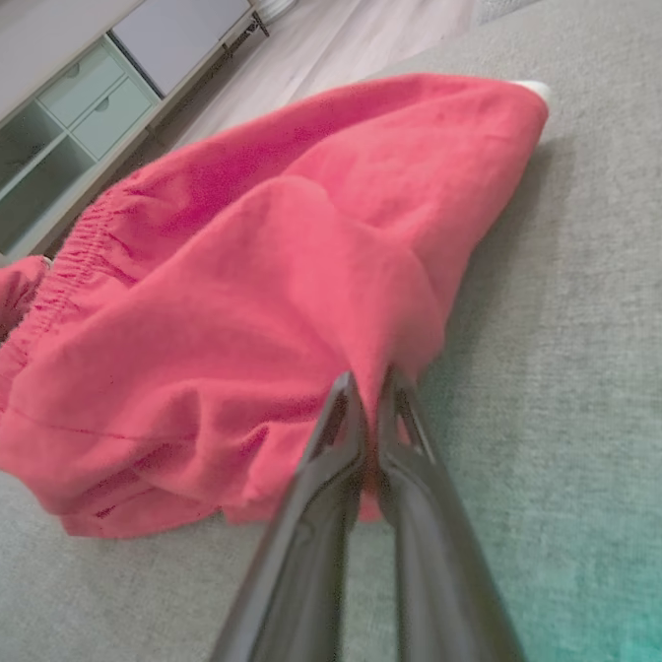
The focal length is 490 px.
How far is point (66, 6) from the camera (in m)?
2.079
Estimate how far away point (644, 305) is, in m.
0.107
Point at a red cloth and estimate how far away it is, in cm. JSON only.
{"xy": [258, 269], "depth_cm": 11.4}
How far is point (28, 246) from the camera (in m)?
1.718
